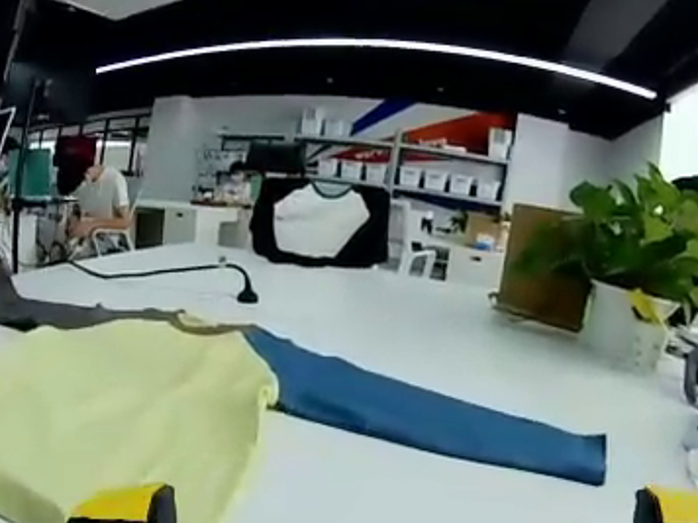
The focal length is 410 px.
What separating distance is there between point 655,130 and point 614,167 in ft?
3.713

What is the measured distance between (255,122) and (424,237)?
3.928m

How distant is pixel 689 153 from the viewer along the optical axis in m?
2.716

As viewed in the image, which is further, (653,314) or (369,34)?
(369,34)

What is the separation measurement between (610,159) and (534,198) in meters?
1.300

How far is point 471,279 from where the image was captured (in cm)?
294.0

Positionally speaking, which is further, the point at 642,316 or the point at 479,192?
the point at 479,192

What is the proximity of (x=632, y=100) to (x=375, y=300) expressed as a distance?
15.045ft

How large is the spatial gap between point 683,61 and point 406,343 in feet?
12.678

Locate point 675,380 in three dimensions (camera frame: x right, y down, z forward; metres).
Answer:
(0.540, 0.189, 0.508)

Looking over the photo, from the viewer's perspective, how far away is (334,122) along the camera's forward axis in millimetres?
5673

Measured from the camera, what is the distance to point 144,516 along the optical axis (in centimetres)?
8.1

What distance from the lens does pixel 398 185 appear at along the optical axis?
5.257 metres

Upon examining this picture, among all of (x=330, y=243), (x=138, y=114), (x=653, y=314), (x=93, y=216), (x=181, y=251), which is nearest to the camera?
(x=653, y=314)

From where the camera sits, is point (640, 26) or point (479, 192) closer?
point (640, 26)

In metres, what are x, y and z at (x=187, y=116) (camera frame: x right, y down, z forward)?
(-2.735, -2.441, 6.237)

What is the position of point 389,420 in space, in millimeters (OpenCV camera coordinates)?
(34, 141, 347)

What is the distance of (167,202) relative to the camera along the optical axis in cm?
386.8

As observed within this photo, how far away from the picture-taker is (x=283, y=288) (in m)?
0.849

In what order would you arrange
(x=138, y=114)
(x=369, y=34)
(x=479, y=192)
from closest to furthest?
(x=369, y=34), (x=479, y=192), (x=138, y=114)

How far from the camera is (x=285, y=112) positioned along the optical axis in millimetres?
5894

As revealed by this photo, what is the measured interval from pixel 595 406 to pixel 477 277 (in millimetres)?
2592

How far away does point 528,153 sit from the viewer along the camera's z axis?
4.901 metres
